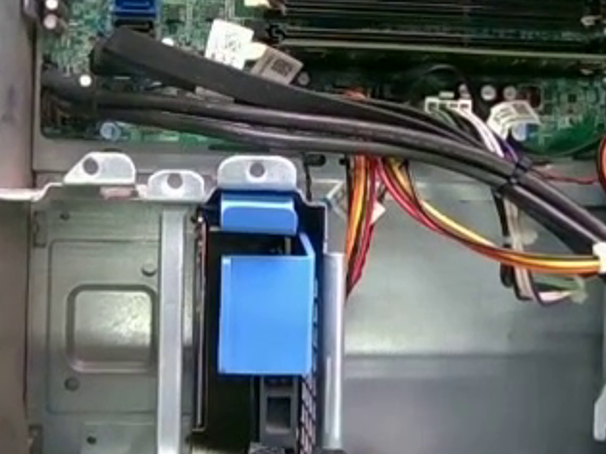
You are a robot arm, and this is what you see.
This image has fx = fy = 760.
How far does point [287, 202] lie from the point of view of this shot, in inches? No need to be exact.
7 in.
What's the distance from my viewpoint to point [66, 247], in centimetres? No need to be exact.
31 cm.
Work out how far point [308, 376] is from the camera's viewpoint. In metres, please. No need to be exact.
0.18 m.
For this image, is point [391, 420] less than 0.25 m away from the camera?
No.
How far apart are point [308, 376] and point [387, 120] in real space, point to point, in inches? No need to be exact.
4 in.
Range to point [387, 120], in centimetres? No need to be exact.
25 cm.
